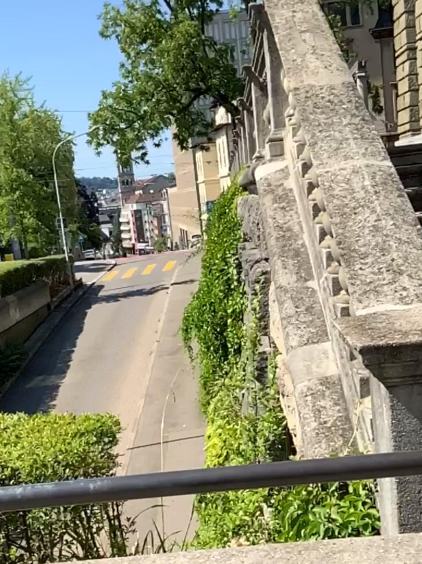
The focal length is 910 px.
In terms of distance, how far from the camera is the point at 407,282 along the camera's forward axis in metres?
3.25

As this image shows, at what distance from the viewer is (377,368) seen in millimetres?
2707

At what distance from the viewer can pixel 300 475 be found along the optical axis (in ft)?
4.99

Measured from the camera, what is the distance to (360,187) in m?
3.84

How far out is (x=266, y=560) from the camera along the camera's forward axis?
193 cm

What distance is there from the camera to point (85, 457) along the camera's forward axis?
2.98 meters

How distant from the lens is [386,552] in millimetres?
1939

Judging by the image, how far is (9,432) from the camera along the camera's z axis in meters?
2.99
